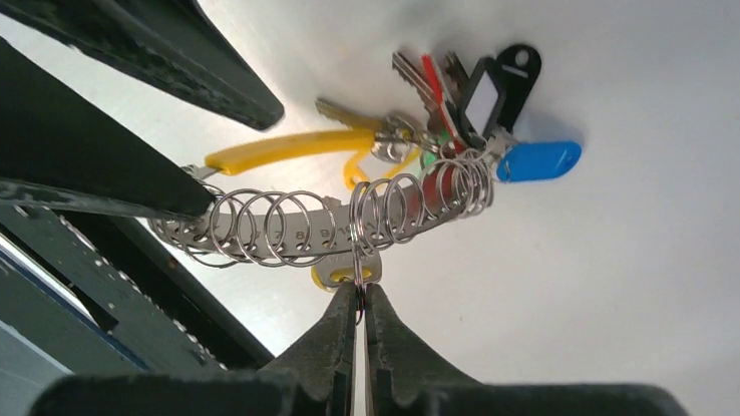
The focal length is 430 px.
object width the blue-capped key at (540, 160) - 0.02 m
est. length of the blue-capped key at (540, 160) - 0.04 m
